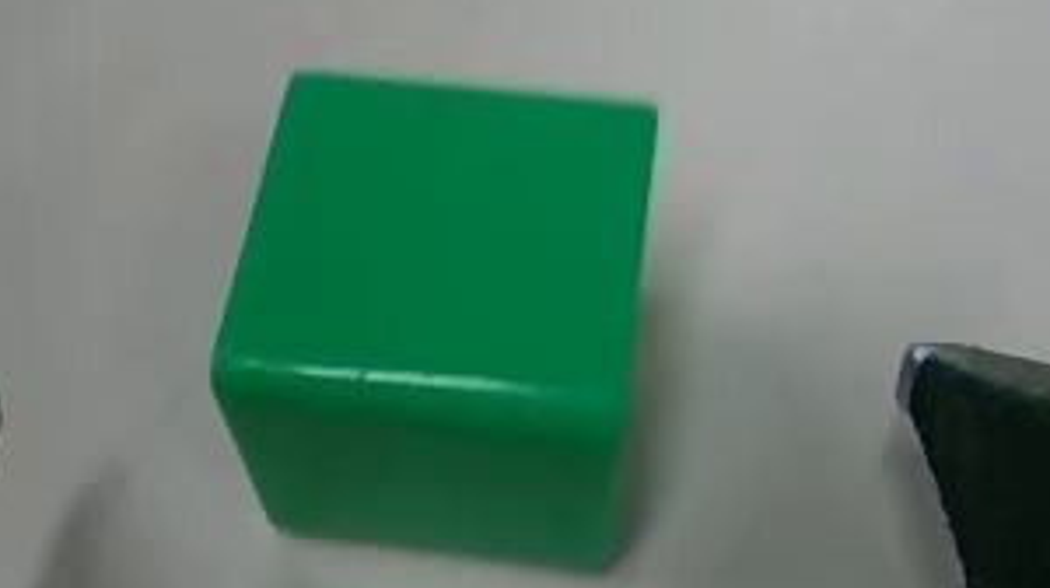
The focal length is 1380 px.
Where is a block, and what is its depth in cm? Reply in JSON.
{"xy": [435, 316], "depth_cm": 10.0}
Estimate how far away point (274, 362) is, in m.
0.100
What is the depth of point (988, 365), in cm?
9.7
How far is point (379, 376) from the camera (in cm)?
9.8
